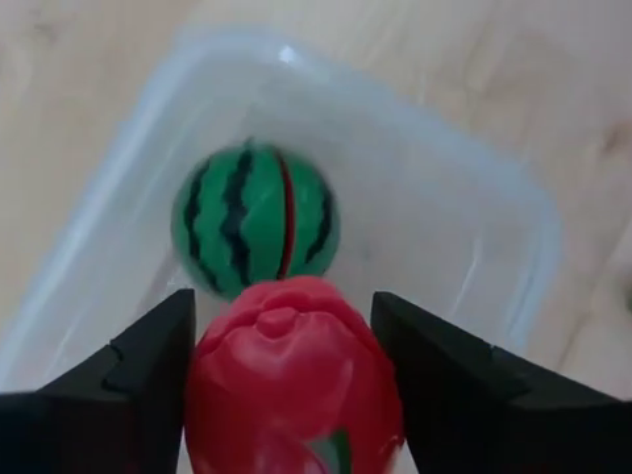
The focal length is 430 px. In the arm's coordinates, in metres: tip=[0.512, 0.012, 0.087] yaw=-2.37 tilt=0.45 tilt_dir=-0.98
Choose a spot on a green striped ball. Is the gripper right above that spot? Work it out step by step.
Green striped ball: at (254, 219)
Spot straight below the gripper: (294, 315)
Offset right in the picture: about -0.008 m
Offset up in the picture: about 0.027 m
Picture right, in the arm's axes = (cos(yaw), sin(yaw)) = (cos(-2.37), sin(-2.37)) = (-0.717, -0.697)
Picture up, in the arm's axes = (-sin(yaw), cos(yaw)) = (0.697, -0.717)
Move = offset right * picture right + offset up * picture up = -0.008 * (-0.717, -0.697) + 0.027 * (0.697, -0.717) = (0.025, -0.014) m
New position = tip + move = (0.512, 0.012) + (0.025, -0.014) = (0.537, -0.002) m
Distance to move = sqrt(0.025^2 + (-0.014)^2) = 0.029 m
Lined up (within 0.02 m)? 0.029 >= 0.02, so no
